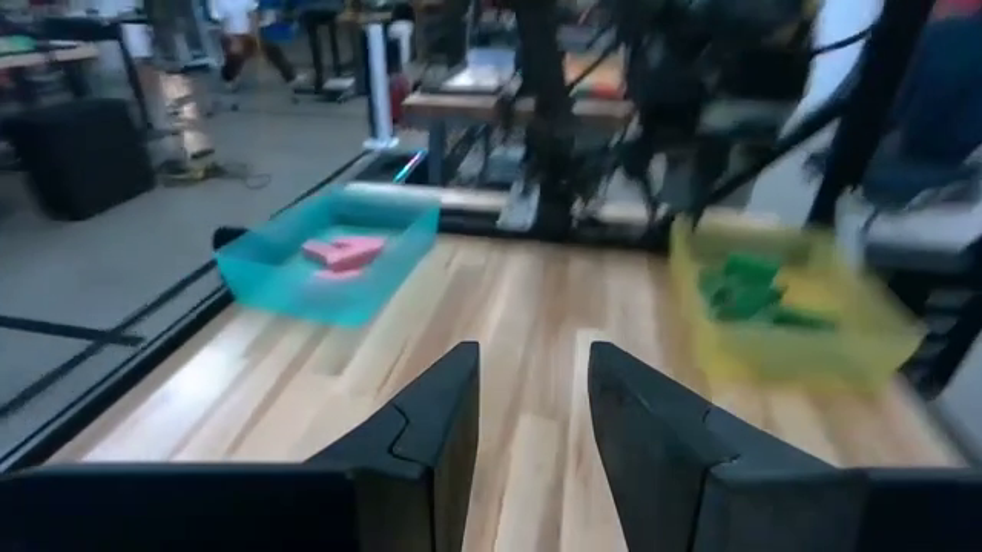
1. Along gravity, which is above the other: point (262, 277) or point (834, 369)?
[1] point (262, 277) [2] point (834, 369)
1
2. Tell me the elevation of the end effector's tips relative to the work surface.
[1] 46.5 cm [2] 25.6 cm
2
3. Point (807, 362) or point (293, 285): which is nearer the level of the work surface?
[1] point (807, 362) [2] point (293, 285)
1
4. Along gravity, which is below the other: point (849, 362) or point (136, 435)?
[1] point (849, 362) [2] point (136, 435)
2
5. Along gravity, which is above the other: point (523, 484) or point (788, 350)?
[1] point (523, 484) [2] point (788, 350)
2
